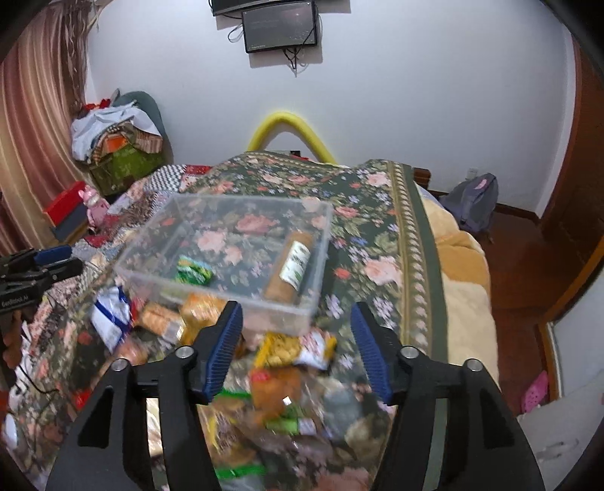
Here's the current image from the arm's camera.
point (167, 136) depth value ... 55 in
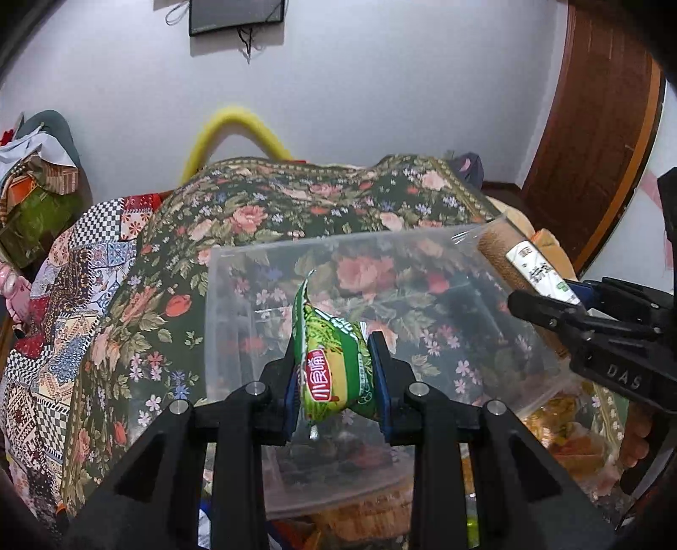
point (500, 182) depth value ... 69 in
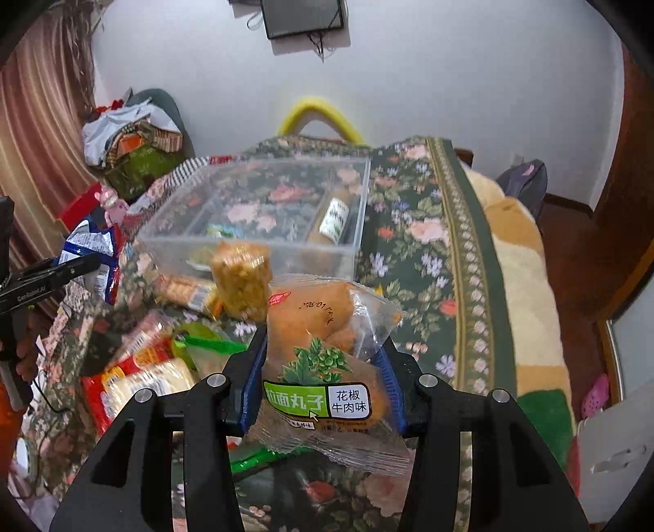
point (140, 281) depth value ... 12 in
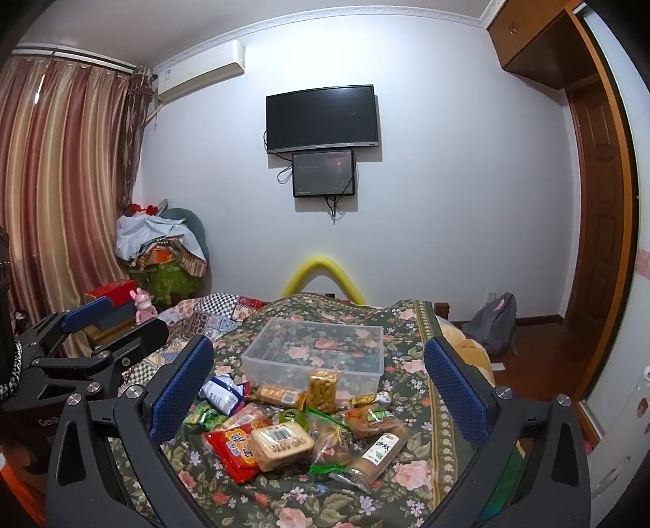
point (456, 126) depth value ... 50 in
